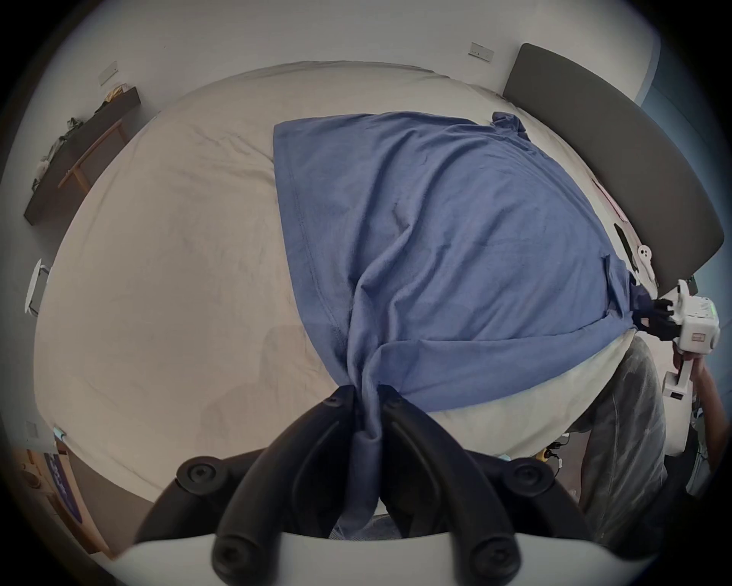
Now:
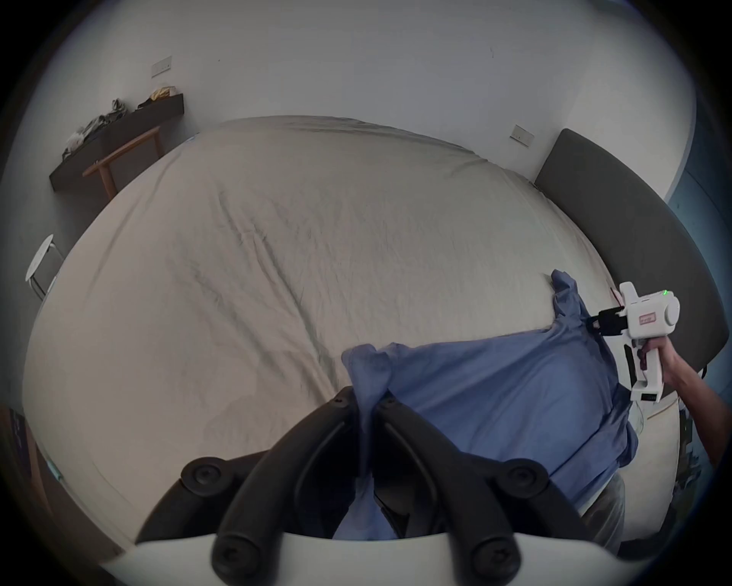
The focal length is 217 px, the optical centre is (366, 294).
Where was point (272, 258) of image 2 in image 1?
[244, 143]
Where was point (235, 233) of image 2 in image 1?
[212, 141]
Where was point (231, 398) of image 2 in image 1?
[210, 227]
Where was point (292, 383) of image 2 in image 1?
[264, 200]
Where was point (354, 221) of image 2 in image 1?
[313, 112]
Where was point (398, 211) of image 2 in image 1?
[352, 103]
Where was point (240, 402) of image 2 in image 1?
[218, 226]
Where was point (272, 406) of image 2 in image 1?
[245, 220]
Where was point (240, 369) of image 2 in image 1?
[219, 206]
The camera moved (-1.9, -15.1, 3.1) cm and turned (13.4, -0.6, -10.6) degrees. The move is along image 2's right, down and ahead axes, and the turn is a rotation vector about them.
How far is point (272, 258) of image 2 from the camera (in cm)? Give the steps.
Same point in image 1: (244, 143)
Lens distortion: too large to triangulate
Depth ≈ 26.8 cm
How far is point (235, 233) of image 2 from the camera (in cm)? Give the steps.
Same point in image 1: (212, 141)
Lens distortion: too large to triangulate
Depth ≈ 28.2 cm
